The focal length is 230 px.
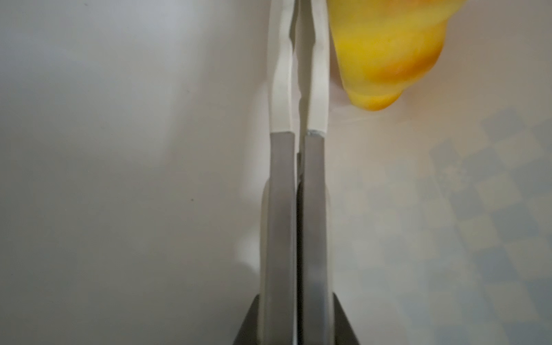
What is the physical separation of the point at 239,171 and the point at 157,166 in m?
0.04

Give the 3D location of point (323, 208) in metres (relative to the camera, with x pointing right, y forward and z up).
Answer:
(0.015, 0.071, -0.010)

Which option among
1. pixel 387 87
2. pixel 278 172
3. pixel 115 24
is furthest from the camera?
pixel 387 87

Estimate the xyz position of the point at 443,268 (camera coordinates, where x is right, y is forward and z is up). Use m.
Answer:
(0.108, 0.141, -0.058)

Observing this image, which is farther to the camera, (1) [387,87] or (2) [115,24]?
(1) [387,87]

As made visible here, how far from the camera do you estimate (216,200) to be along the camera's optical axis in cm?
11.8

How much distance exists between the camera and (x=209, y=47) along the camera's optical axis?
0.11 meters

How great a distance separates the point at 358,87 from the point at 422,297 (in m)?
0.13

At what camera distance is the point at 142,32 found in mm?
97

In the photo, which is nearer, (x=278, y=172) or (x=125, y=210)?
(x=278, y=172)

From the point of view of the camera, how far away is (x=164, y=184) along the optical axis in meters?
0.10

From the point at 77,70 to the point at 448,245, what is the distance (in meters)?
0.20

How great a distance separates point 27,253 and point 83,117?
45mm

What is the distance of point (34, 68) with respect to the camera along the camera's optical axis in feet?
0.26

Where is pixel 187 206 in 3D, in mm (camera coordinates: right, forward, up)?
(-40, 110, -15)

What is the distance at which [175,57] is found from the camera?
0.10 meters

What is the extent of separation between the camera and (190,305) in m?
0.11

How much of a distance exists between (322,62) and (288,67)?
12 mm

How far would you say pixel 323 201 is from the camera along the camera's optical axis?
0.235 feet

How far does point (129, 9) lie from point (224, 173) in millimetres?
71

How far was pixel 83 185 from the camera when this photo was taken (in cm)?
8.8

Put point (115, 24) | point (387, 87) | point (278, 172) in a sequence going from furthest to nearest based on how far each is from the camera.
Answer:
point (387, 87) > point (115, 24) > point (278, 172)
